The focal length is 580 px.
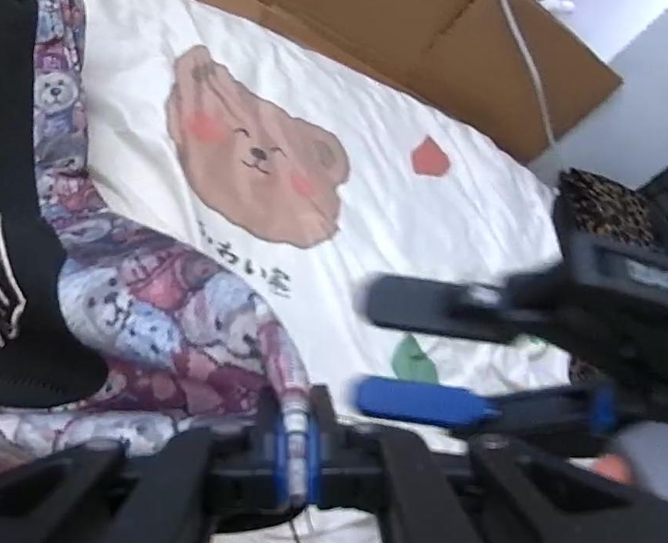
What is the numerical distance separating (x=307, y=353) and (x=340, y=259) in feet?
0.355

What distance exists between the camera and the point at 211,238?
45.9cm

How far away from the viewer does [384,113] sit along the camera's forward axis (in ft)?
2.250

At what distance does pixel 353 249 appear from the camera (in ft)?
1.783

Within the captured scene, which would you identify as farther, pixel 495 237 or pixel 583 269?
pixel 495 237

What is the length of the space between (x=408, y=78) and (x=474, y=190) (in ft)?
0.614

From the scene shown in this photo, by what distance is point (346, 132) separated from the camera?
62.5cm

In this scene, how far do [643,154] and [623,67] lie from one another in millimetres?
174

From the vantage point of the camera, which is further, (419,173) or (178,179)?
(419,173)

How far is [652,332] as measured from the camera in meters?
0.163

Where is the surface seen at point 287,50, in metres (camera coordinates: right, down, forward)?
(-0.052, -0.258, 0.641)

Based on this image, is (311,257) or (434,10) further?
(434,10)

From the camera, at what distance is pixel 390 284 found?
17.9 centimetres

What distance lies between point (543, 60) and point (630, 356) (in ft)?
2.035

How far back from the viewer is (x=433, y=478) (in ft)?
0.275

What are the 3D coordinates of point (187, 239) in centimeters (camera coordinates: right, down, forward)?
(-11.5, -2.5, 44.4)

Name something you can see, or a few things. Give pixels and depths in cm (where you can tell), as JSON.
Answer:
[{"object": "bear-print patterned garment", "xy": [156, 308]}, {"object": "cream bear bedsheet", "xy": [459, 254], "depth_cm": 63.1}, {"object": "white cable", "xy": [515, 27]}]

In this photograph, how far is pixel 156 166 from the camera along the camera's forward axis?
18.02 inches
